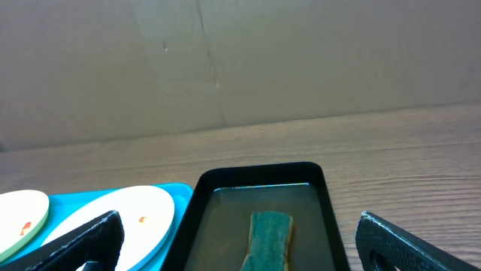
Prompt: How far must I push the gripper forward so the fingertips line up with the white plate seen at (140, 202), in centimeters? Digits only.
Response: 24.8

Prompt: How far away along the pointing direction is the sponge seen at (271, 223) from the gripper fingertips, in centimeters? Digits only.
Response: 15.0

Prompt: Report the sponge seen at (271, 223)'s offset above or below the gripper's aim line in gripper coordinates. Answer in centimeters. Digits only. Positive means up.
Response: -14.7

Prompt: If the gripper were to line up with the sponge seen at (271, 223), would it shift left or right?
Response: right

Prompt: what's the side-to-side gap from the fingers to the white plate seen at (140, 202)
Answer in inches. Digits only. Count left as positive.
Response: 6.5

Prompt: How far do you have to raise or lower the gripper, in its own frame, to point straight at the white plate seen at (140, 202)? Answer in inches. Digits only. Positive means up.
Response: -7.8

